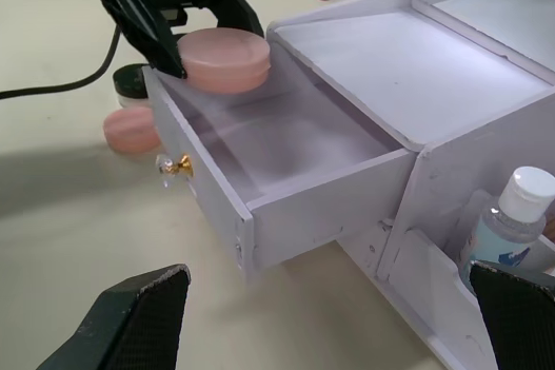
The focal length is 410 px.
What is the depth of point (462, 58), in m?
0.277
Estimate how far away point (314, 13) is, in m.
0.297
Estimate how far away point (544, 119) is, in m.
0.238
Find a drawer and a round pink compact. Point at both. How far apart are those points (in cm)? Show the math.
Drawer: pixel (296, 171), depth ≈ 25.2 cm
Round pink compact: pixel (225, 60), depth ≈ 22.6 cm
Difference across the image ≈ 6.9 cm
Depth difference = 25.2 - 22.6 = 2.6 cm
Distance = √(difference across the image² + depth difference²) = √(6.9² + 2.6²) = 7.4 cm
